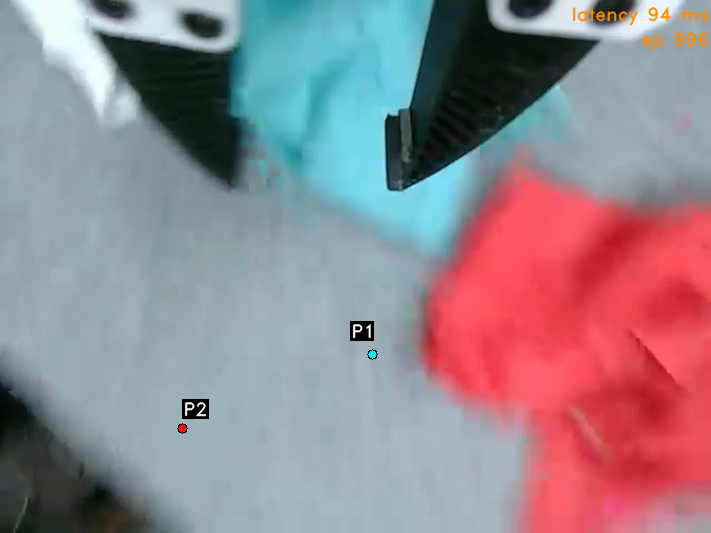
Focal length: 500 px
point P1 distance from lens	26.0 cm
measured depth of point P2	28.6 cm
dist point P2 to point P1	11.9 cm
